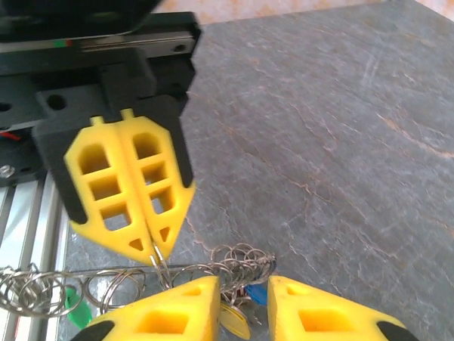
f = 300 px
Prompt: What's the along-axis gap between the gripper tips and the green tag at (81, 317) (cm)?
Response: 8.5 cm.

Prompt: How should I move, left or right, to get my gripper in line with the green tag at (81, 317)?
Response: Left.

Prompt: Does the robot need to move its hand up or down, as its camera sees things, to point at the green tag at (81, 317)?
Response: Down.

